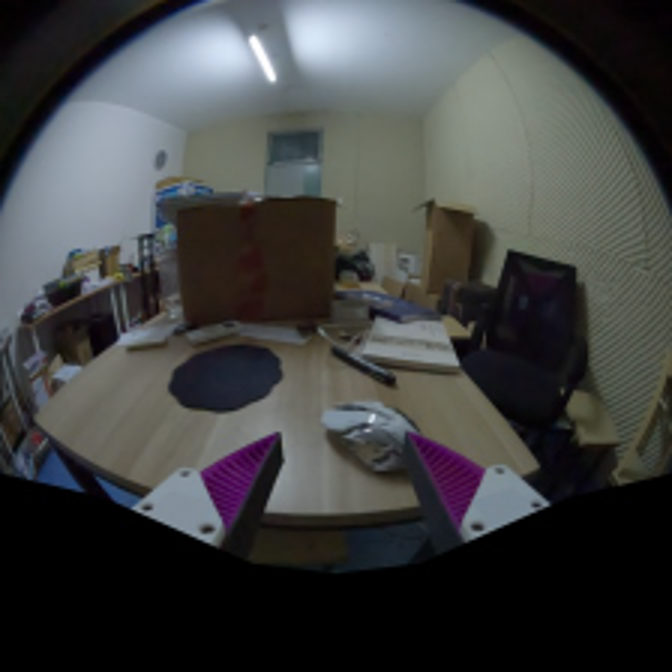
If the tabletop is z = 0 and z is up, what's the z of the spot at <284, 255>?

0.164 meters

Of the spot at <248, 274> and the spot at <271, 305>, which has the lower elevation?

the spot at <271, 305>

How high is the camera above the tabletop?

0.217 meters

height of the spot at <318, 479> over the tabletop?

0.000 meters

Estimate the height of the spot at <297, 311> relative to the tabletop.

0.019 meters

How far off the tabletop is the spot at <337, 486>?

0.000 meters

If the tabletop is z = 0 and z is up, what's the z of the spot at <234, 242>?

0.205 meters

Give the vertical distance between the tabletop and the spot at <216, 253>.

0.183 meters

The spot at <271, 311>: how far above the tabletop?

0.023 meters

